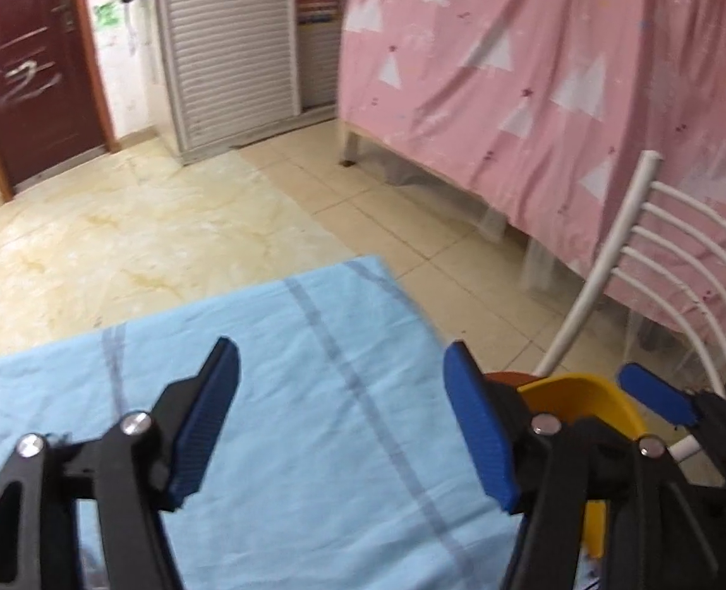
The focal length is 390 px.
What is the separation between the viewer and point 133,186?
1.741 metres

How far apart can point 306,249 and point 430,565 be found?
1366mm

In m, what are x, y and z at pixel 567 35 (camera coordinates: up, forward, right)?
(0.788, 0.898, 0.665)

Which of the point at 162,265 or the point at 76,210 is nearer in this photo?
the point at 162,265

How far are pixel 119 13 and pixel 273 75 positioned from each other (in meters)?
1.060

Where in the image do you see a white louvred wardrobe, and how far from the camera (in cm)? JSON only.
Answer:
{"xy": [228, 15], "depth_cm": 147.8}

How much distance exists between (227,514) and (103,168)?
239.2 centimetres

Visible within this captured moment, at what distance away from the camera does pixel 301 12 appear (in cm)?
175.0

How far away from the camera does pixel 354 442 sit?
0.785 feet

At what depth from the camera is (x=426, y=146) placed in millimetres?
1443

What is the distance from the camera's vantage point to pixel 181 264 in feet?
4.560

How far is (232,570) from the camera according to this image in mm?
174

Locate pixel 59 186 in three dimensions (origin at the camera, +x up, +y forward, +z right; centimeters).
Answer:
(60.1, 173.6, -180.4)

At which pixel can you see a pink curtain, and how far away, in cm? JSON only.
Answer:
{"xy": [588, 47], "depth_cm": 86.8}

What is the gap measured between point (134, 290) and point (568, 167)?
1.573m

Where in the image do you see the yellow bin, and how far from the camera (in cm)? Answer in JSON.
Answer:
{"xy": [588, 407], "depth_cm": 41.0}

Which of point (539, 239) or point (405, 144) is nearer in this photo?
point (539, 239)

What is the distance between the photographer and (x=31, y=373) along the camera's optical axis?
23.4cm

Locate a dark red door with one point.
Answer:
[26, 28]

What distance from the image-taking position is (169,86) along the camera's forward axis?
5.065 ft

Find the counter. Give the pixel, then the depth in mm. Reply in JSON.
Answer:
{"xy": [272, 489], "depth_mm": 213}

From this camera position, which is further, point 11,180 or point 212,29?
point 11,180
